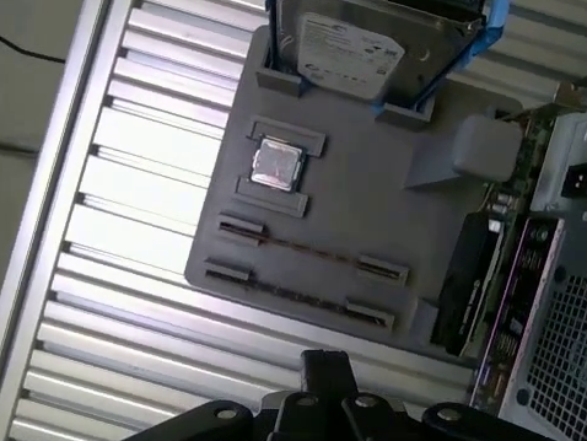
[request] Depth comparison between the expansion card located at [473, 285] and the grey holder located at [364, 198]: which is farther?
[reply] the grey holder
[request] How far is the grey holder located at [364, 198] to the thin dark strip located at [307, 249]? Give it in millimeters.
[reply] 58mm
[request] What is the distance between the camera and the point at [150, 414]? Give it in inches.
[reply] 14.8in
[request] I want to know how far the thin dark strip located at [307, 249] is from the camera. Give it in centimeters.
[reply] 36.8cm
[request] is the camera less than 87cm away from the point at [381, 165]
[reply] yep
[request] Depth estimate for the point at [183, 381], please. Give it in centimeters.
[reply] 37.7cm
